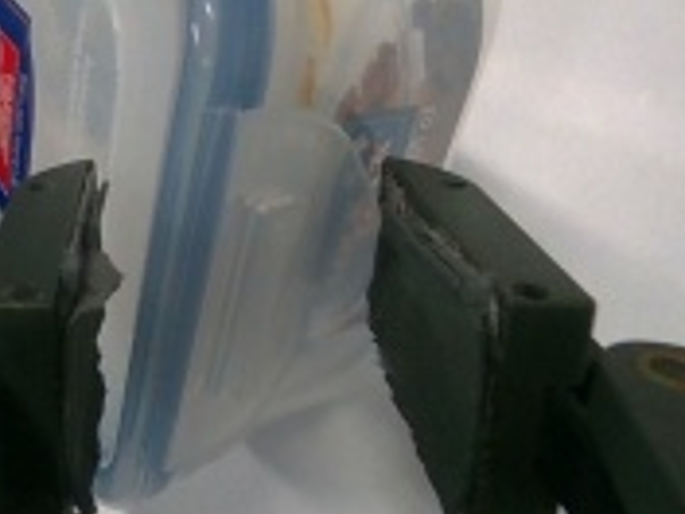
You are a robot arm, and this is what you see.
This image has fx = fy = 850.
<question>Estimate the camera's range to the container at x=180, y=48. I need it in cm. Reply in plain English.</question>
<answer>Close to 8.2 cm.</answer>
